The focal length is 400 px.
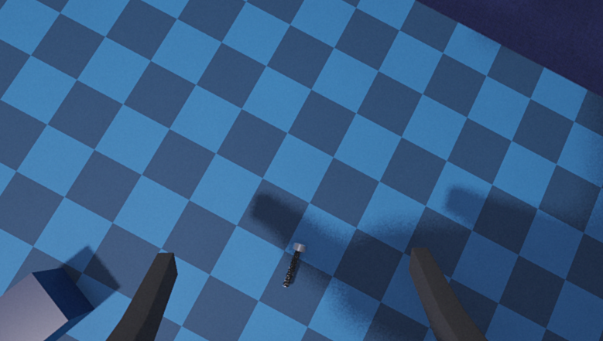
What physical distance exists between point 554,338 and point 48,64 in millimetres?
299

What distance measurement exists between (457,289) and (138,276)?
0.161 metres

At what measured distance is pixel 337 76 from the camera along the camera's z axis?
219 mm

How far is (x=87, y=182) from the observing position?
20.1 centimetres

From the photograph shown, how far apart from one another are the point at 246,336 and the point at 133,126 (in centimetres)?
12.1

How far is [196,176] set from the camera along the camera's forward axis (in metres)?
0.205

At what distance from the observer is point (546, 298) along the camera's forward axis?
0.209 m

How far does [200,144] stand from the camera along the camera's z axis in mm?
208

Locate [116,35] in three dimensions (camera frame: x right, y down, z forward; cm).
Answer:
(-9.9, -7.3, 21.4)

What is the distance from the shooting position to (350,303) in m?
0.201

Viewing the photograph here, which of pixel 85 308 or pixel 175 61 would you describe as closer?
pixel 85 308

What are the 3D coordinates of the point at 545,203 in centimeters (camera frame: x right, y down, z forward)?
(13.1, 1.8, 21.7)

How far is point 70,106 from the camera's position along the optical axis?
0.206 metres

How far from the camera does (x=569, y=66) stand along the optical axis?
1.178 m

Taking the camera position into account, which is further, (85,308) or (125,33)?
(125,33)

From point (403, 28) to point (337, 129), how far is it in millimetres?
71
